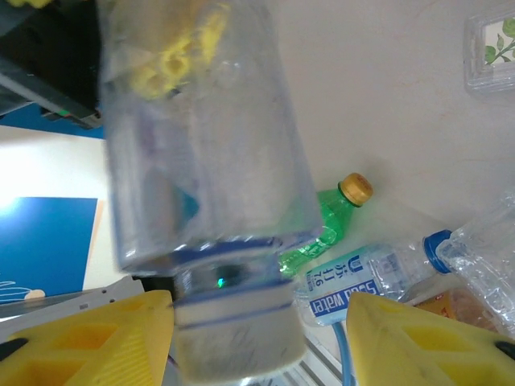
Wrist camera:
Operator: Suppose the blue label seen at 335,301 is moved to where the blue cap seen at 431,241 now sits. Which way does it go in the image, right or left?
Robot: right
Operator: Scanning the photo from right to left, which object comes up first: the green bottle seen at 339,203 or the blue cap seen at 431,241?
Robot: the blue cap
Operator: Suppose a haze effect is added that grows stronger toward the bottom of the picture; which of the blue cap seen at 431,241 or the blue label seen at 335,301 looks hazier?
Robot: the blue label
Operator: If the gripper pulled the blue label seen at 335,301 sideways toward itself, which way would the blue label seen at 335,301 slide, right or left, from the camera's view?
Robot: left
